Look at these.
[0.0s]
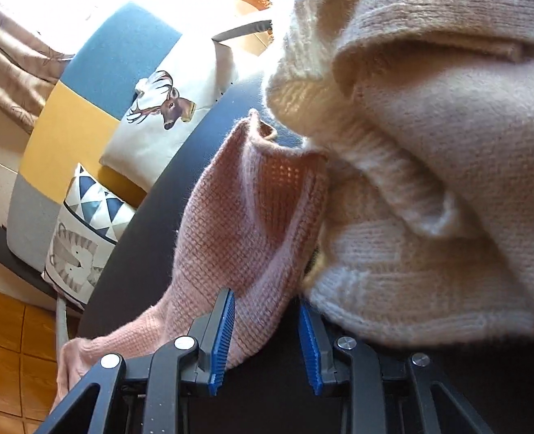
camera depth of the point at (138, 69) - 0.643 m
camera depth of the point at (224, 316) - 0.090 m
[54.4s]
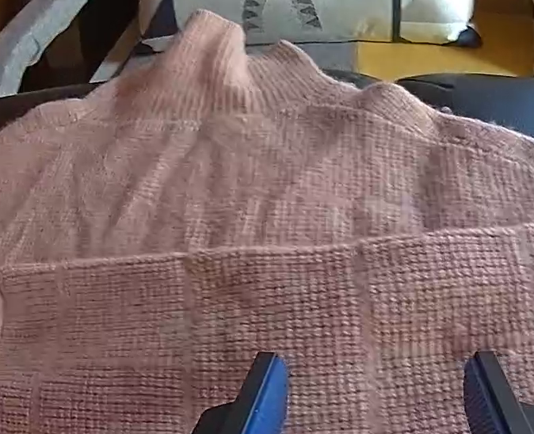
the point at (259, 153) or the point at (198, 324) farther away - The point at (259, 153)
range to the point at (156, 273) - 0.190 m
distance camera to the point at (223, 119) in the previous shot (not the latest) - 0.257 m
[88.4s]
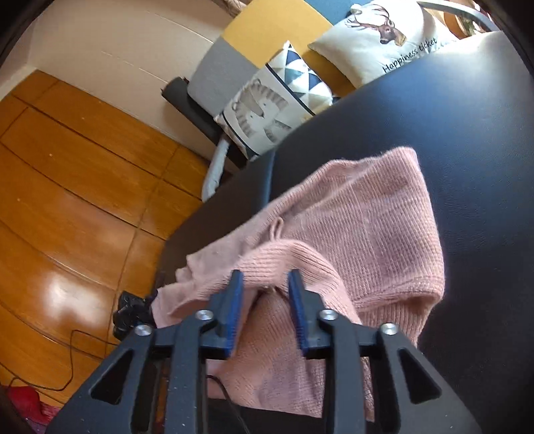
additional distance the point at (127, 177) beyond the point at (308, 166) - 0.727 m
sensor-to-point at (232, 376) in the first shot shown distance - 0.124 m
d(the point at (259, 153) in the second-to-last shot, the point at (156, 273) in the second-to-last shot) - 0.084 m
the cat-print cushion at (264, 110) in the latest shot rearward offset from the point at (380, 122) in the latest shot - 0.511 m
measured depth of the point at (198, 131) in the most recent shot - 1.313 m
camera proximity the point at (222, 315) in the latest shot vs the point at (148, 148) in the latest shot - The point at (222, 315) in the latest shot
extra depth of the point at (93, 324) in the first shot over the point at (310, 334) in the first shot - 0.214 m
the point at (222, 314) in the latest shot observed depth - 0.082 m
